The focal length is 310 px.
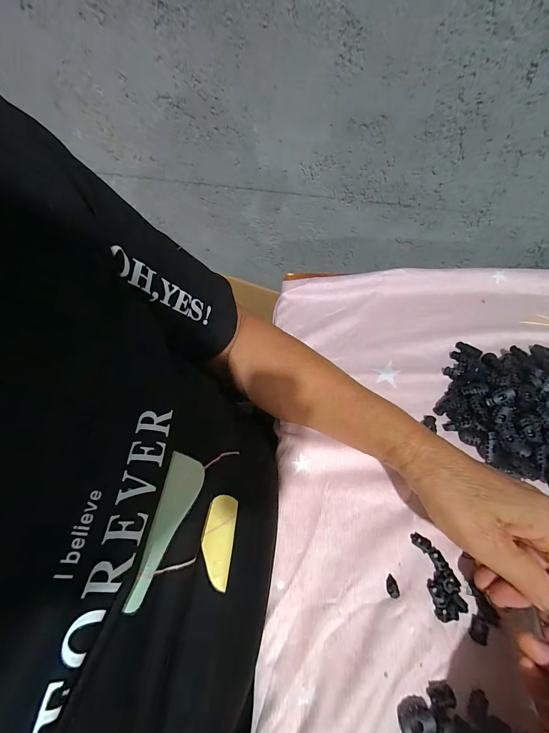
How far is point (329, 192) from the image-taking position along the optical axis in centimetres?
69.3

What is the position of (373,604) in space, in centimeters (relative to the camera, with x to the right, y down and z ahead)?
(7.9, 18.5, 25.0)

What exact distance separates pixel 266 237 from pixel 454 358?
614 mm

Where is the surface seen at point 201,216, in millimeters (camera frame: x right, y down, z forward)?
(-190, -401, 813)

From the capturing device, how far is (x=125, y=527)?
16.4 cm

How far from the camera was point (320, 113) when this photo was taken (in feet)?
1.88

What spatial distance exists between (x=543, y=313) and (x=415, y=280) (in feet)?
0.59

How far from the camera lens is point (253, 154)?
2.148ft

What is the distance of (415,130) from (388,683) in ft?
2.59

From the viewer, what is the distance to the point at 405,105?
21.39 inches

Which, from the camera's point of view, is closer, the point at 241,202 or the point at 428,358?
the point at 428,358

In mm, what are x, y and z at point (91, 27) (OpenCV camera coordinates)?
(-324, -603, 536)

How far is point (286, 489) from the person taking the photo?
0.977 ft

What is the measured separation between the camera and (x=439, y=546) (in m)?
0.27

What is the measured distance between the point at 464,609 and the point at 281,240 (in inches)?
31.50

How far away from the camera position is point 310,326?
0.42 meters

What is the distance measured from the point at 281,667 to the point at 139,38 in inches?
35.01

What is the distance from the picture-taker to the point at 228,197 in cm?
75.2

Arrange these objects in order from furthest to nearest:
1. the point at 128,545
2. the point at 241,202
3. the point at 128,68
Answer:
1. the point at 241,202
2. the point at 128,68
3. the point at 128,545

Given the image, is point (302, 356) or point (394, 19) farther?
point (394, 19)

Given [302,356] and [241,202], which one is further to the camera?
[241,202]

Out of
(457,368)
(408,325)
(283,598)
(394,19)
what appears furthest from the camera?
(394,19)

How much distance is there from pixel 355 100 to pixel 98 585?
75.9 cm
